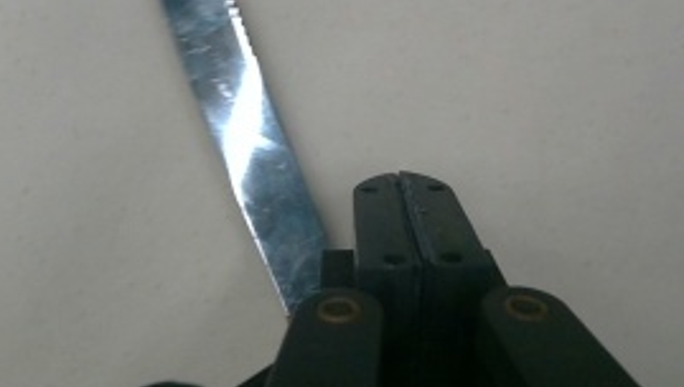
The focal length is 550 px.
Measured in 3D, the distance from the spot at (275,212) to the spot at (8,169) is 6.0 centimetres.
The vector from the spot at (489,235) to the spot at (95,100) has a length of 9.4 centimetres.
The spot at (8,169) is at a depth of 12.3 centimetres.
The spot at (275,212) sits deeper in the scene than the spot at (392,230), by 3.5 centimetres.
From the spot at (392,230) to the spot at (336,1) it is 7.0 centimetres.
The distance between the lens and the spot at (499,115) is 12.6 centimetres.
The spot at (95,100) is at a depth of 12.6 centimetres.
